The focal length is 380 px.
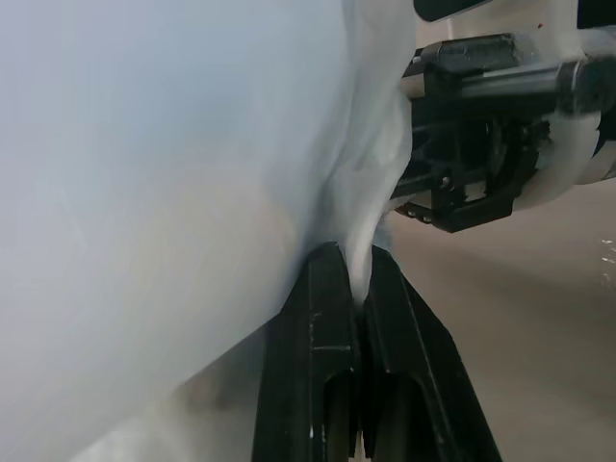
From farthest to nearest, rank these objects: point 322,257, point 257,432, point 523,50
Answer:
1. point 523,50
2. point 322,257
3. point 257,432

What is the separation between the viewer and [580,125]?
10.9 cm

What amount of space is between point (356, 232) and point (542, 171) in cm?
7.9

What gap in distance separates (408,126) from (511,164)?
0.145 feet

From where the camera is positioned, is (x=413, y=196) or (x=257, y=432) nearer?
(x=257, y=432)

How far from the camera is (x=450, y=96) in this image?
100 millimetres

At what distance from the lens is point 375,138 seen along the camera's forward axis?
88 mm

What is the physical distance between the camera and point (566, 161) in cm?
11.7

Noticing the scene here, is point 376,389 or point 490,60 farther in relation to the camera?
point 490,60

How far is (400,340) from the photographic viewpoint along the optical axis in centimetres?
6.0

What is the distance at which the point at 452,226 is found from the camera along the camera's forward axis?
0.394ft

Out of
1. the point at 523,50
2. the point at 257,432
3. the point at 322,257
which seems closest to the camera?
the point at 257,432

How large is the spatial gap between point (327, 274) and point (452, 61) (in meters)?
0.070

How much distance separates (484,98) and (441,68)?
0.014 metres

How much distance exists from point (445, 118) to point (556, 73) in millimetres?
29

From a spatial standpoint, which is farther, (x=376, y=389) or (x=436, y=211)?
(x=436, y=211)

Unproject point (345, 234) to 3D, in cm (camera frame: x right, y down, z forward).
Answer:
(0.8, 0.1, 7.9)

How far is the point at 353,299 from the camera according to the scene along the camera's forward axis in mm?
68

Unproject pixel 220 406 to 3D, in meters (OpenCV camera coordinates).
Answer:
(-0.017, 0.035, 0.074)

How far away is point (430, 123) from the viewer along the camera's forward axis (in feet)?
0.341

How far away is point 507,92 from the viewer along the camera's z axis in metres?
0.099

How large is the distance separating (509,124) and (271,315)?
86mm

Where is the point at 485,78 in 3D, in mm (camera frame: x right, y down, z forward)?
(47, -40, 99)
